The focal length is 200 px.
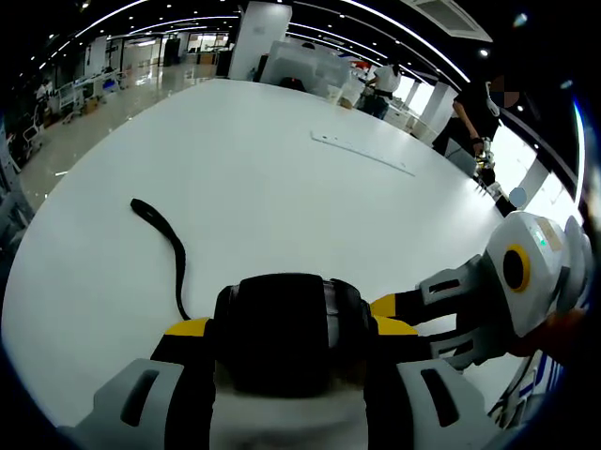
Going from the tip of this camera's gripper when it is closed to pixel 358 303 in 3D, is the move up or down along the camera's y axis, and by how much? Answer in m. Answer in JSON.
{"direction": "up", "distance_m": 0.023}

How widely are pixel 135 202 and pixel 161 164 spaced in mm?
86

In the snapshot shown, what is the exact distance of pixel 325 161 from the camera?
0.338m

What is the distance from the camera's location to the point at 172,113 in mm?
348

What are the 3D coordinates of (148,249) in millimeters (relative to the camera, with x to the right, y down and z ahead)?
(-139, 20, 148)

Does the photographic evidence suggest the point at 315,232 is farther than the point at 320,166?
No

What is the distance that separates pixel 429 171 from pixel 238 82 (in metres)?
0.883

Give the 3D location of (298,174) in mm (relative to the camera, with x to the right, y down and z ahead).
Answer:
(3, -79, 287)

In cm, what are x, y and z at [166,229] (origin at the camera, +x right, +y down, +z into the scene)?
(-12.5, 0.1, 16.2)

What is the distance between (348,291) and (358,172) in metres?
0.312

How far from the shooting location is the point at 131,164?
213 millimetres

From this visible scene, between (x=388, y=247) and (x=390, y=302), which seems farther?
(x=388, y=247)

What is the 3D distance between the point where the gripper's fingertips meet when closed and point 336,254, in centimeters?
10.6

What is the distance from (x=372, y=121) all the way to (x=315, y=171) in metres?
0.671

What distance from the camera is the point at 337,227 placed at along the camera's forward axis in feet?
0.777

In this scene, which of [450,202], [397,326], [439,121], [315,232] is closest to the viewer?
[397,326]

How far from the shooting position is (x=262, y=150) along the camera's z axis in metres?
0.308

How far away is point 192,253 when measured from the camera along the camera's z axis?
16.3 cm

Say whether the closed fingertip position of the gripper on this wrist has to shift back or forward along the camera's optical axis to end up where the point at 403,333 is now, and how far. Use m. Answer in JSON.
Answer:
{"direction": "back", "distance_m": 0.038}

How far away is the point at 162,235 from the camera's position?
162mm

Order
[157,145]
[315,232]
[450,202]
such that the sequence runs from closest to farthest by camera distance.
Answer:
[315,232] < [157,145] < [450,202]

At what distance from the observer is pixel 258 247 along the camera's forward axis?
0.620ft

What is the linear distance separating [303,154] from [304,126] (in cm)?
15.7

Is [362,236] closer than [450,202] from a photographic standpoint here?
Yes

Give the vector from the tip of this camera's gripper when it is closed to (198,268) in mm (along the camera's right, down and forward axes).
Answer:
(-89, -23, 41)

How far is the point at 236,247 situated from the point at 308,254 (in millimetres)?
72

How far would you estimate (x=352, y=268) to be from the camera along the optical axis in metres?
0.202
